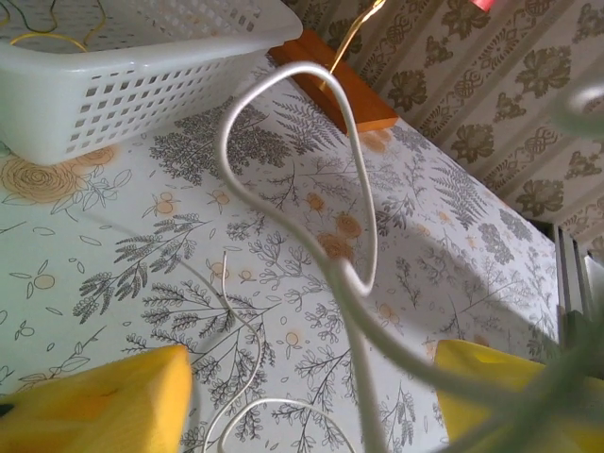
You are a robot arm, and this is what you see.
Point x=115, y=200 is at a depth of 0.25 meters.
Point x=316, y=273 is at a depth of 0.29 meters.
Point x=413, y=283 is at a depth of 0.34 meters.
